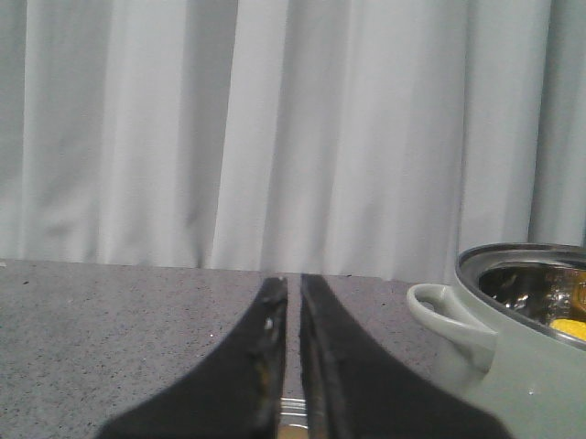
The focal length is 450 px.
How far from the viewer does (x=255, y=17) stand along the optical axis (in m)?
0.610

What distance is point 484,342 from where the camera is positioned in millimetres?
262

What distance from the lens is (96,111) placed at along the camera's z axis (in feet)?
2.159

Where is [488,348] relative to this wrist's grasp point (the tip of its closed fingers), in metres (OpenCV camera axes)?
(0.112, 0.052, 0.146)

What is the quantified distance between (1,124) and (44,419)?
1.535 ft

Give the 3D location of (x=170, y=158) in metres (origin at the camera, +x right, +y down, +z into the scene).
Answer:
(-0.176, -0.061, 0.648)

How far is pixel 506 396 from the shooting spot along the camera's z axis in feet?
0.830

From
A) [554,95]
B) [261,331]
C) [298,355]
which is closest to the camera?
[261,331]

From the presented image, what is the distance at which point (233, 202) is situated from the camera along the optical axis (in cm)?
67.0

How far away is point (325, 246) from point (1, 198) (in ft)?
1.596

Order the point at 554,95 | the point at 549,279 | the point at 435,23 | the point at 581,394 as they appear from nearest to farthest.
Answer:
the point at 581,394 → the point at 549,279 → the point at 435,23 → the point at 554,95

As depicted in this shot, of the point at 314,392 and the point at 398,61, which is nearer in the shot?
the point at 314,392

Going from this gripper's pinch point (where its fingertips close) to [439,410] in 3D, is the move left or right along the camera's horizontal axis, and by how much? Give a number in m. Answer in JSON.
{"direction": "right", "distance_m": 0.019}

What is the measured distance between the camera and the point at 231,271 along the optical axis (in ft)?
2.286

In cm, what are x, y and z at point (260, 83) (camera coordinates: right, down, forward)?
(-4.6, -16.4, 62.9)

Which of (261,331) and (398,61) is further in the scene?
(398,61)

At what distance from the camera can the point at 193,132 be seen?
644 mm

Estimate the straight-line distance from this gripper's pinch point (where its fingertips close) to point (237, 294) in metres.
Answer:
0.509

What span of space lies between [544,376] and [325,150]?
1.574 feet

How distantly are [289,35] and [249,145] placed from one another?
16.1 cm

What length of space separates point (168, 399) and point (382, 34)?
638mm

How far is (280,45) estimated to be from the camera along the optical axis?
2.020 ft

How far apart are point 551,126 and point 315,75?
374 millimetres

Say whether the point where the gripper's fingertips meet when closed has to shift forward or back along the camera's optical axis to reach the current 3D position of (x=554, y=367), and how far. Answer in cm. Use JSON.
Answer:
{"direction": "forward", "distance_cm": 11.3}

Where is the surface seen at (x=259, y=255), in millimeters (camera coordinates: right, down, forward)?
(-53, 84, 697)

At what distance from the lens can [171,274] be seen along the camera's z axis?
2.190 feet

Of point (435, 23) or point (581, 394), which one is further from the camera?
point (435, 23)
